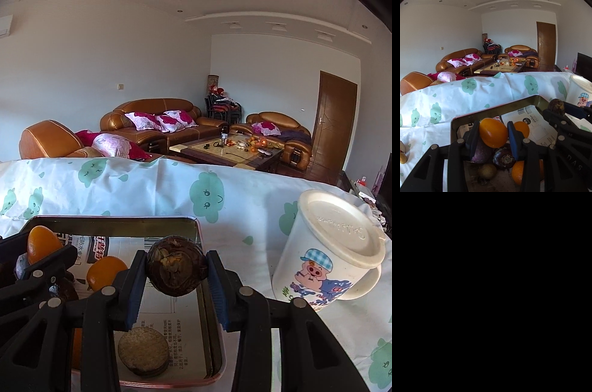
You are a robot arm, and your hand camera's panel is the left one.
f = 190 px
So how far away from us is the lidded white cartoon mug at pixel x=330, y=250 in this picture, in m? 0.086 m.
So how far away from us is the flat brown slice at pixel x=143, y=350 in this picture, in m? 0.091 m.
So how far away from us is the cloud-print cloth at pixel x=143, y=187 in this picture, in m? 0.239 m.
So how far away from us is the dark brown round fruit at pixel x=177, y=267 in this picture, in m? 0.099 m.
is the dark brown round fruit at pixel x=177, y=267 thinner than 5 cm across Yes.
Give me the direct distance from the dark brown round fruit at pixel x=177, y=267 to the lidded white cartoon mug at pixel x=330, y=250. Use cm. 10.0 cm.
